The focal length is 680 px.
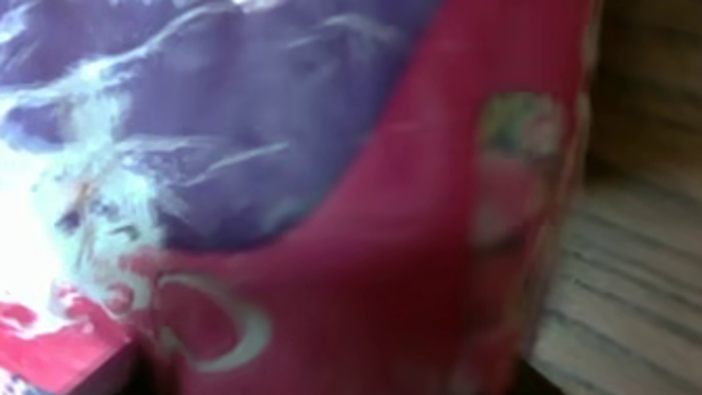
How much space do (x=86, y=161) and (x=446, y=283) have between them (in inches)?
1.59

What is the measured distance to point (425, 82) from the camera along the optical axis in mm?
64

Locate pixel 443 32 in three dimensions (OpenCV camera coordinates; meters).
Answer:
(0.009, -0.015, 0.063)

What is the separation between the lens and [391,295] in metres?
0.073

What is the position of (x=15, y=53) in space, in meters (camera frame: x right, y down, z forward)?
(-0.036, -0.015, 0.069)

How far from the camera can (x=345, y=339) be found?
7.5 centimetres

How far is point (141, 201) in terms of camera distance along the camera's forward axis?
0.236 feet

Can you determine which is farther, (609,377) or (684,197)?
(609,377)

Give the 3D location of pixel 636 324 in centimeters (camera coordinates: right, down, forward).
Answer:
(4.9, 2.2, 12.2)

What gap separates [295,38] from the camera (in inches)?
2.50

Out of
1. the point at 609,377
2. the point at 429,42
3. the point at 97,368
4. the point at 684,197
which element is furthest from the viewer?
the point at 609,377

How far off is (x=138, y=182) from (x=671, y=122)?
0.079m

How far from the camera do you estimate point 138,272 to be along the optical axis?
76mm

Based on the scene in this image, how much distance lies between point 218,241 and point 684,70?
73 mm

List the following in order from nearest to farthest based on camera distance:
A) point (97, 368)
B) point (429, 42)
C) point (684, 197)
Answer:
point (429, 42), point (97, 368), point (684, 197)

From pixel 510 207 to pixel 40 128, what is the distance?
0.051m

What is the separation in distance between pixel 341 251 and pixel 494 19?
27mm

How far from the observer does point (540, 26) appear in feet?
0.215

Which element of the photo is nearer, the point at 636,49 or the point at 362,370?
the point at 362,370

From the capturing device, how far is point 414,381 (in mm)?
77

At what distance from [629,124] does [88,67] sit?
80mm

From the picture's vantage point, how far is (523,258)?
75 millimetres

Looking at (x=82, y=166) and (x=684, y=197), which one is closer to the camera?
(x=82, y=166)
